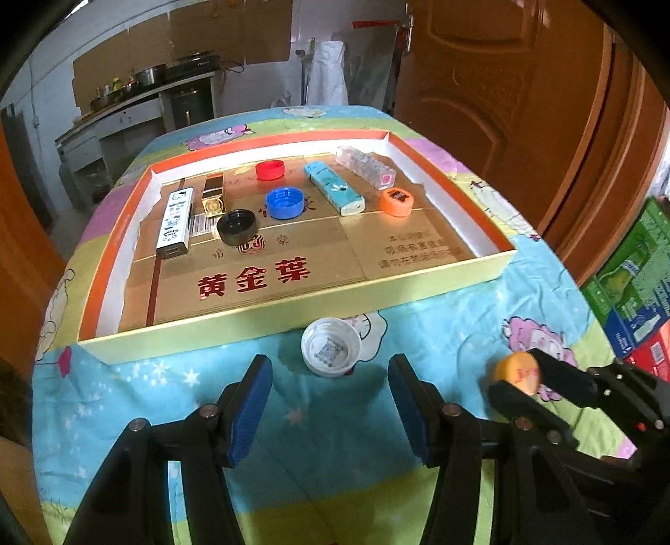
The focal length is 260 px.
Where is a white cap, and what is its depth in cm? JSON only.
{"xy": [331, 343], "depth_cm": 13.9}
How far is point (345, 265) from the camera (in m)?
0.173
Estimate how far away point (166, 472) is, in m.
0.056
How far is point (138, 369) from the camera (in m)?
0.118
